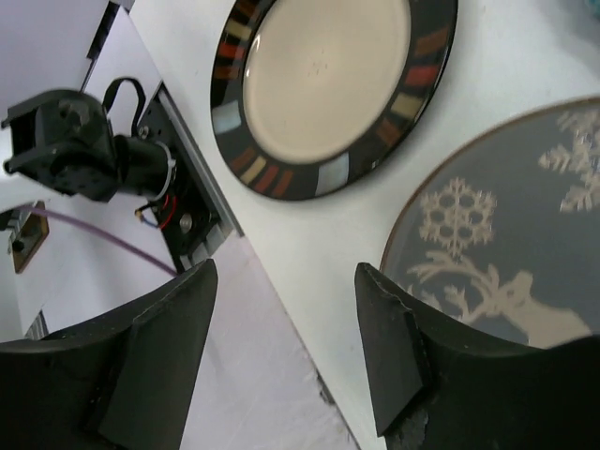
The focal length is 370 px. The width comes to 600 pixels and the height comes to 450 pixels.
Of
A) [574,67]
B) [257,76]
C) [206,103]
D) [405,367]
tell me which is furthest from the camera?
[206,103]

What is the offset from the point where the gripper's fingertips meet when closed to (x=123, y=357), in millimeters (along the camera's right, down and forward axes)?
(-30, 9, -75)

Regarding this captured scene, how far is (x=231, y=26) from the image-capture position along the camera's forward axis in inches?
13.12

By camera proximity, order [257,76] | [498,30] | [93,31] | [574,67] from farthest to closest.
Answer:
[93,31]
[257,76]
[498,30]
[574,67]

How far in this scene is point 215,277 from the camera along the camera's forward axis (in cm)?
15.5

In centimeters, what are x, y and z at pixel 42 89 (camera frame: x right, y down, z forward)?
(-41.5, -22.7, 58.5)

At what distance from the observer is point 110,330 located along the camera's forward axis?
79mm

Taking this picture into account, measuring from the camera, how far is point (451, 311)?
0.210m

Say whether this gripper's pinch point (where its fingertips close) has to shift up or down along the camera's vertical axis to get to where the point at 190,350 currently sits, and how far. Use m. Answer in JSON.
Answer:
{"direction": "down", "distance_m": 0.022}

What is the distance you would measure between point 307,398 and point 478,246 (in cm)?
17.0

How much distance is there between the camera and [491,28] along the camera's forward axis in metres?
0.216

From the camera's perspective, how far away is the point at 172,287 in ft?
0.367

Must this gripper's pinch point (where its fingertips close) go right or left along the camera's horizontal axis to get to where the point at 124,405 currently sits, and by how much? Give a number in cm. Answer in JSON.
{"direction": "left", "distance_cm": 3.0}

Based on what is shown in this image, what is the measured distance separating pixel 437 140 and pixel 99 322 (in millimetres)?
214

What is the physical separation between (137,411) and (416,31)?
0.249 meters

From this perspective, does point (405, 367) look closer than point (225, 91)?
Yes

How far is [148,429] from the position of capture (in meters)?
0.087

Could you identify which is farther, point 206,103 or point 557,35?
point 206,103

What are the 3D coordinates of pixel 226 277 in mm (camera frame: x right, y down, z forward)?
(-70, 45, 350)

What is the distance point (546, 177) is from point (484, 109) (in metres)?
0.055

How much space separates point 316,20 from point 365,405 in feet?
0.982

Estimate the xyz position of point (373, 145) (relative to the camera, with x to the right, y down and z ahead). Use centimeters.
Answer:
(4.8, -5.5, 23.9)

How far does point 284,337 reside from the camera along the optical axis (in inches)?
11.79

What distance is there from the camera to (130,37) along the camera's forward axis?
50.6 cm

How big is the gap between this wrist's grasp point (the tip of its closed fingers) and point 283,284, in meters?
0.158

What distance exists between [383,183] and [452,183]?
2.05 inches

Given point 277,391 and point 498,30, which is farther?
point 277,391
